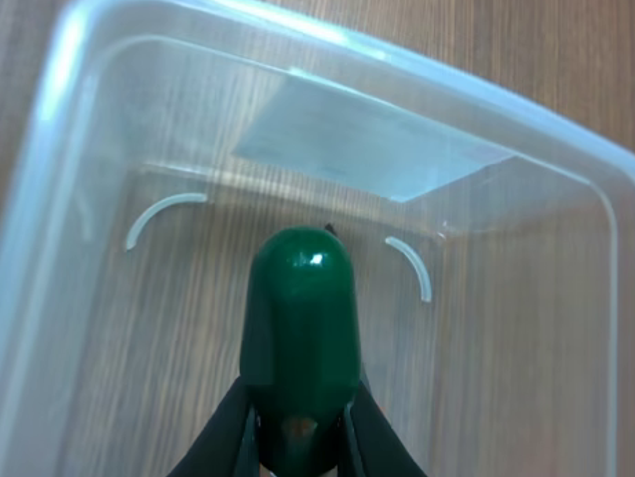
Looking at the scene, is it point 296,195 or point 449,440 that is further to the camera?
point 449,440

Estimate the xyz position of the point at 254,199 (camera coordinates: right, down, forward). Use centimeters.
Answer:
(-2.9, -1.8, 20.0)

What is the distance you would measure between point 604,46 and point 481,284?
20.7cm

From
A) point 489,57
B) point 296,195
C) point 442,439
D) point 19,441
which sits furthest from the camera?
point 489,57

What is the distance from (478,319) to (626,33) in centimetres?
25.1

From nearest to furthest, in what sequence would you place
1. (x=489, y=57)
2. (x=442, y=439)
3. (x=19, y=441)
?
(x=19, y=441) → (x=442, y=439) → (x=489, y=57)

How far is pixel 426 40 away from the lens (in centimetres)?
25.1

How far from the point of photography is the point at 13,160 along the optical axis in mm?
161

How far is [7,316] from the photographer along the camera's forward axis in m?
0.16

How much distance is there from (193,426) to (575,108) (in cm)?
29.8

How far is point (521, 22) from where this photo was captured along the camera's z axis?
28.5cm

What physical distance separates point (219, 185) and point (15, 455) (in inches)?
4.97

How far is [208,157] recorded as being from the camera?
192mm

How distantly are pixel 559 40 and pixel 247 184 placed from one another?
0.24 m

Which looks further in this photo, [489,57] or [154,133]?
[489,57]

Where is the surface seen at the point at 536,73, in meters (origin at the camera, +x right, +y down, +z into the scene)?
(0.138, -0.104, 0.286)

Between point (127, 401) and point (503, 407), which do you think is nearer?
point (127, 401)

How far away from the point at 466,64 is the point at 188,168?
0.575 ft

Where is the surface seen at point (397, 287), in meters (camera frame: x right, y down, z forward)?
(0.040, 0.025, 0.228)

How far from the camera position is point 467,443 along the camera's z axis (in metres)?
0.24

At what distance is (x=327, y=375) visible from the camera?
71 millimetres

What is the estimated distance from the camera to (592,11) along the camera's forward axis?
1.040 feet

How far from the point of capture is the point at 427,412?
0.750ft
